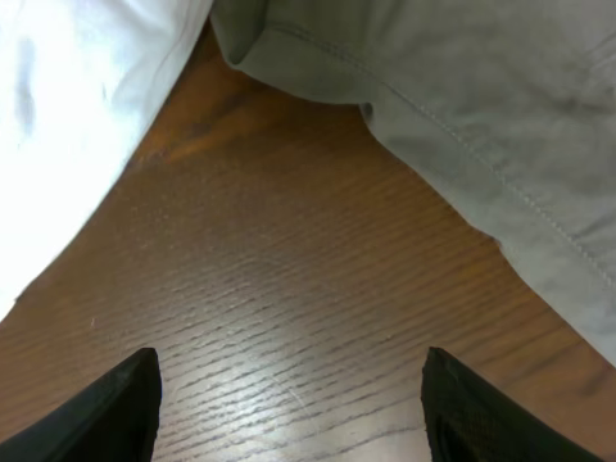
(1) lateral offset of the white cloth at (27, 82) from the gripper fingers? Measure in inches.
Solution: 4.7 in left, roughly.
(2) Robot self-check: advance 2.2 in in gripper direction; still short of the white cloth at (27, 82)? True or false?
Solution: true
